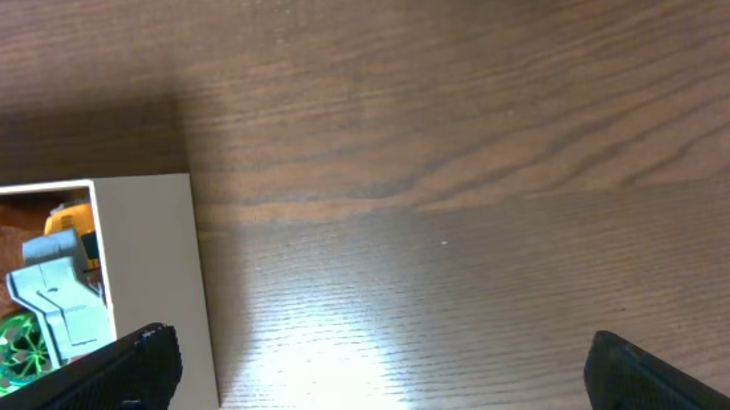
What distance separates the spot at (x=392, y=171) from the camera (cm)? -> From where the picture was taken, the spot at (x=392, y=171) is about 31.0 cm away.
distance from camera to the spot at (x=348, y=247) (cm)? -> The spot at (x=348, y=247) sits 31.9 cm from the camera.
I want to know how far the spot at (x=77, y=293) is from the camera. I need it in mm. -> From the viewpoint of this photo, the spot at (x=77, y=293) is 265 mm away.
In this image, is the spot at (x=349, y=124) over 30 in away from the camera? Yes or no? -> no
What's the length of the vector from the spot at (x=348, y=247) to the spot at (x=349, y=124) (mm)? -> The Euclidean distance from the spot at (x=348, y=247) to the spot at (x=349, y=124) measures 90 mm.
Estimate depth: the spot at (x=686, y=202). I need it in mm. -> In this image, the depth of the spot at (x=686, y=202) is roughly 290 mm.
